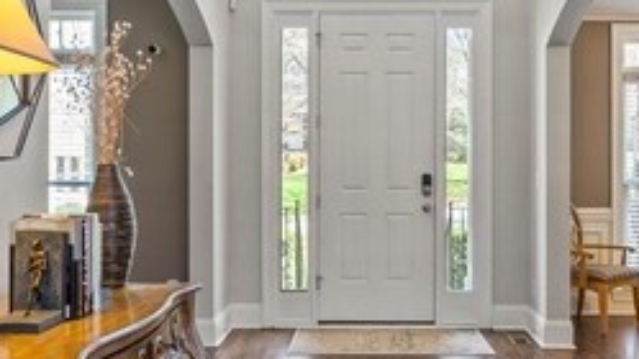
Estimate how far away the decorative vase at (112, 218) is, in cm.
228.3
